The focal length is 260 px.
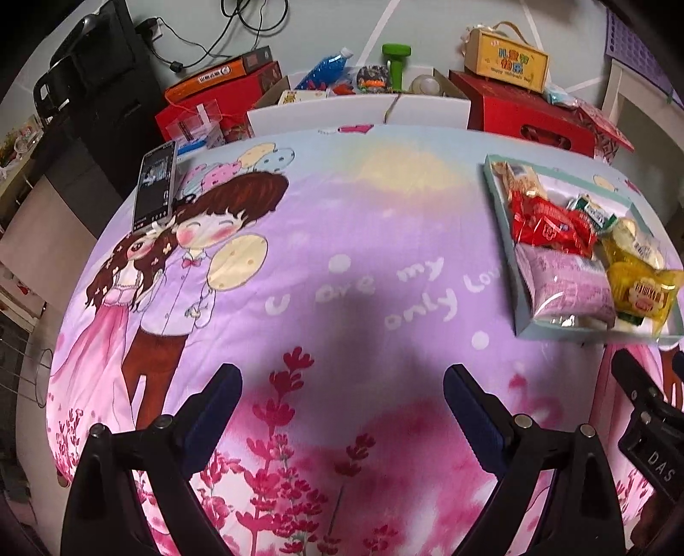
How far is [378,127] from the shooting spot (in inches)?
13.82

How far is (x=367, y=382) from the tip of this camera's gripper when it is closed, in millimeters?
54

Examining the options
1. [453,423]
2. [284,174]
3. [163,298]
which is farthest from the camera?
[284,174]

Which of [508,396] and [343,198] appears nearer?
[508,396]

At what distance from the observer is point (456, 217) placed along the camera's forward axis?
0.789 feet

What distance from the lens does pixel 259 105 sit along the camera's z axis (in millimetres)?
422

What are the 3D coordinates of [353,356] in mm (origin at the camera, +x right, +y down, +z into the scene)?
(9, 44, 184)

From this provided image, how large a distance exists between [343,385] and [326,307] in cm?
6.3

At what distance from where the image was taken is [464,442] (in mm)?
143

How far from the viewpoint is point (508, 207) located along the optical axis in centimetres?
21.6

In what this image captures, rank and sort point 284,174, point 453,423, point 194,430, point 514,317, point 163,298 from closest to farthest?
point 194,430, point 453,423, point 514,317, point 163,298, point 284,174

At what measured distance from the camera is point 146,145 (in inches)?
17.92

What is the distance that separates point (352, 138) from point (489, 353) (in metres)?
0.330

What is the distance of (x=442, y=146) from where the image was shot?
1.026 feet

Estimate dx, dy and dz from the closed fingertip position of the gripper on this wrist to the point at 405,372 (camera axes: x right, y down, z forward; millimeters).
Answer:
(45, 20, 43)

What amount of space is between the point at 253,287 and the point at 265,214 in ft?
0.304

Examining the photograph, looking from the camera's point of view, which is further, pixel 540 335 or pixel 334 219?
pixel 334 219

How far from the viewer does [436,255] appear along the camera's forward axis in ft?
0.720

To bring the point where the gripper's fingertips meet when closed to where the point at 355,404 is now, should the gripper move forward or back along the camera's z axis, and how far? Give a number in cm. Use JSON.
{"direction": "forward", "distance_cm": 3.7}

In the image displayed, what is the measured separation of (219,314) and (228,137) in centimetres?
55.0

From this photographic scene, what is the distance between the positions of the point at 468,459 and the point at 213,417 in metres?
0.158

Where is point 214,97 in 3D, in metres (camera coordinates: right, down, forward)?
(-0.292, -0.455, 0.429)

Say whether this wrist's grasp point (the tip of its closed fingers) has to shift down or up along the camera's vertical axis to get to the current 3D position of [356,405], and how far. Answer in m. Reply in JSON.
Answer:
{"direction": "down", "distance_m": 0.040}

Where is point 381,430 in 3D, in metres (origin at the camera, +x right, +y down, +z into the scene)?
(0.027, 0.089, 0.156)

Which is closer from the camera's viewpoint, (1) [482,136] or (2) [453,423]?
(2) [453,423]

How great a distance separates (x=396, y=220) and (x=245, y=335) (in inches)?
6.87

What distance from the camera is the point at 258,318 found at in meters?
0.208
